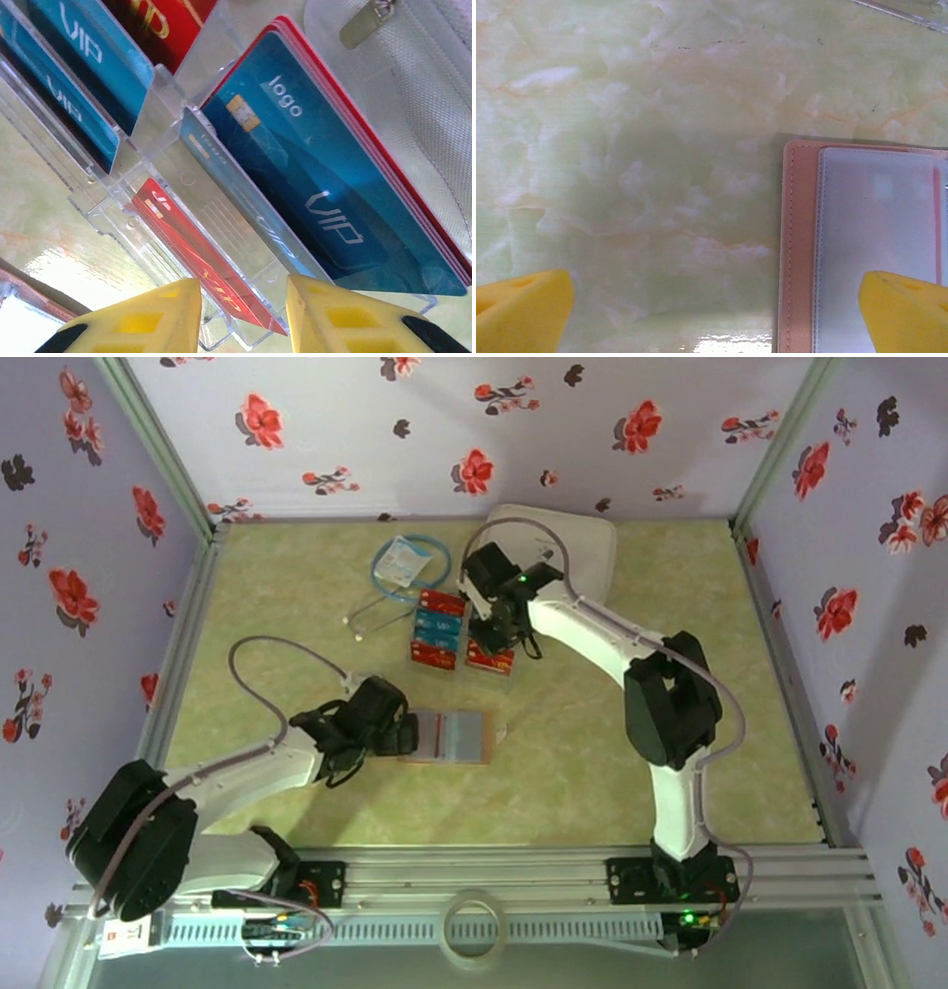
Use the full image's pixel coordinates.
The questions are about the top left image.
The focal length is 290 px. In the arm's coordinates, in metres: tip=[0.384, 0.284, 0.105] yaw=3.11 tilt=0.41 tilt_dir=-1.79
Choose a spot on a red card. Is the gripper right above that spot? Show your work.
Red card: pixel (195, 268)
Spot straight below the gripper: (231, 230)
Offset right in the image ≈ -0.020 m
Offset up in the image ≈ -0.011 m
Image right, in the arm's axes = (cos(yaw), sin(yaw)) = (cos(3.11), sin(3.11)) = (-1.000, 0.032)
Image up, in the arm's axes = (-sin(yaw), cos(yaw)) = (-0.032, -1.000)
Move = offset right × image right + offset up × image up = -0.020 × (-1.000, 0.032) + (-0.011) × (-0.032, -1.000) = (0.020, 0.010) m
New position = tip + move = (0.384, 0.284) + (0.020, 0.010) = (0.404, 0.294) m
Length of the move = √(0.020² + 0.010²) = 0.022 m
Lined up (within 0.02 m)? 0.022 ≥ 0.02, so no
